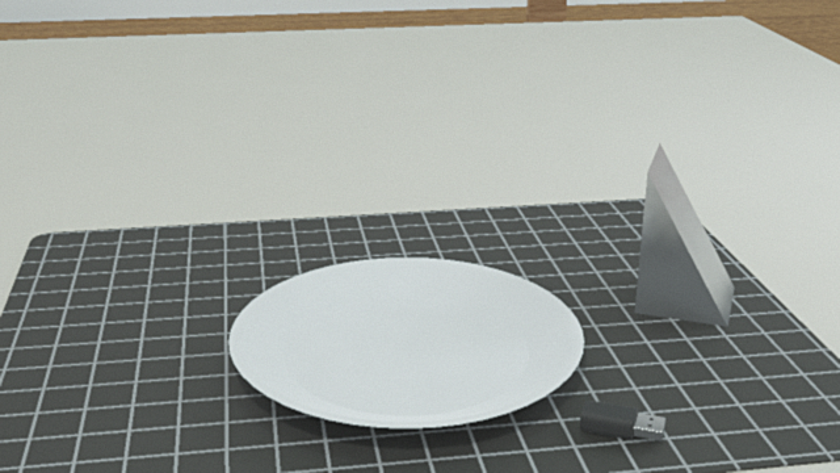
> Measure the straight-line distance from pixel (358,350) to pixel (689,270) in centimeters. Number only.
17
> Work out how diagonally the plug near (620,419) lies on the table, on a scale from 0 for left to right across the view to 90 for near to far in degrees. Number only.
19
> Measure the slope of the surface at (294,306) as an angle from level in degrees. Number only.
26
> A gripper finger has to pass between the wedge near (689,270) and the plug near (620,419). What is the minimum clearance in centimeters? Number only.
11
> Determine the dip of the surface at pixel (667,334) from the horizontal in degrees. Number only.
0
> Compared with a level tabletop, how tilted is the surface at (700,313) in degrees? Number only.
90
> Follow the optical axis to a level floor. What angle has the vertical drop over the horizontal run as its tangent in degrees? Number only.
23
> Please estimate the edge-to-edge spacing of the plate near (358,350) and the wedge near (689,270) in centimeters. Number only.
4
